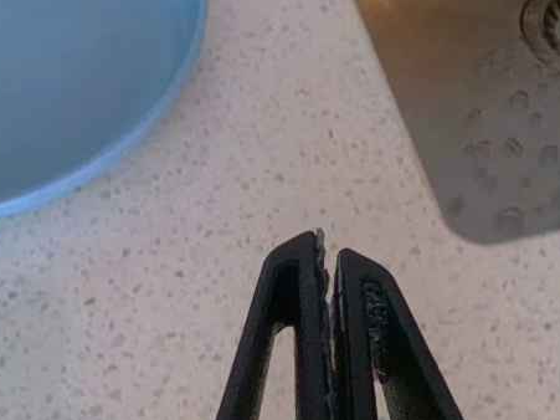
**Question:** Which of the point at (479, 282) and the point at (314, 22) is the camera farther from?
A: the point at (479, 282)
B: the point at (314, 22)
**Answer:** B

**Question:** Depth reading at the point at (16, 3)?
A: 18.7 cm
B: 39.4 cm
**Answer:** B

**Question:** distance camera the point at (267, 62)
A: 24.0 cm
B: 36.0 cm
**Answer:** B

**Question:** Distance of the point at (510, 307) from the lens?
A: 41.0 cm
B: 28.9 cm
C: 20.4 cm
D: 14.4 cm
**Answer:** B

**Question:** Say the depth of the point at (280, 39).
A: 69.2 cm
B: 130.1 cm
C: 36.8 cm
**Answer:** C

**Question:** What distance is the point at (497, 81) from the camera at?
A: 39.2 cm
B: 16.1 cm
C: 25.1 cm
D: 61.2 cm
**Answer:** D

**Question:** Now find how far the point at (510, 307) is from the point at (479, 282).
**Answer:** 1.4 cm

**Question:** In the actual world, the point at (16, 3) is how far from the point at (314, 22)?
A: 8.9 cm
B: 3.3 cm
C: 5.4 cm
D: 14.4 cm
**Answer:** D

